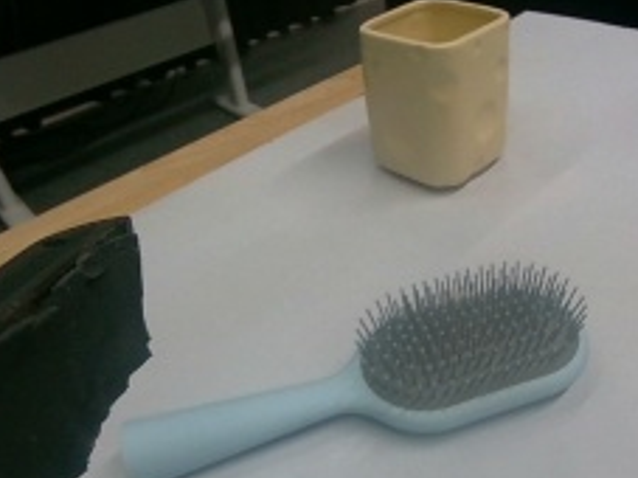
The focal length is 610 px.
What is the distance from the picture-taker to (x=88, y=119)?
2.198 meters

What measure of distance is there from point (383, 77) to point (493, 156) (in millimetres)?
105

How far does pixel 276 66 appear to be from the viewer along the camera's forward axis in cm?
238.1

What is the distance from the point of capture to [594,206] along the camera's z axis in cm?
39.7

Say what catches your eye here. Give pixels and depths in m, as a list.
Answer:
- cream square cup [439, 88]: 0.381 m

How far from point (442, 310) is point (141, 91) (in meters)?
2.199

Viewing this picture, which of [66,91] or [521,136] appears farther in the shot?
[66,91]

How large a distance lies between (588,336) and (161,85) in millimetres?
2242

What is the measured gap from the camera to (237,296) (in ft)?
1.251

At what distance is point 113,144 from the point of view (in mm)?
2027

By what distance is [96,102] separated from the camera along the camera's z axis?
2.212 meters

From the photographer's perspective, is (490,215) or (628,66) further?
(628,66)

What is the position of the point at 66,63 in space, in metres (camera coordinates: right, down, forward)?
(-0.672, -0.473, 1.700)

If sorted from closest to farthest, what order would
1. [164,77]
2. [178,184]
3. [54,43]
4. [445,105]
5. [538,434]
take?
1. [538,434]
2. [445,105]
3. [178,184]
4. [54,43]
5. [164,77]

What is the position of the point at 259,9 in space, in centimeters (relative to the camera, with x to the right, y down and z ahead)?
(-23.2, -92.3, 246.7)

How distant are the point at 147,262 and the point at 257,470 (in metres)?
0.185

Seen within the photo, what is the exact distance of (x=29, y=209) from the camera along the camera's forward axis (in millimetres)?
1785

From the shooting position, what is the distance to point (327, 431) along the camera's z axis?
29.4 centimetres
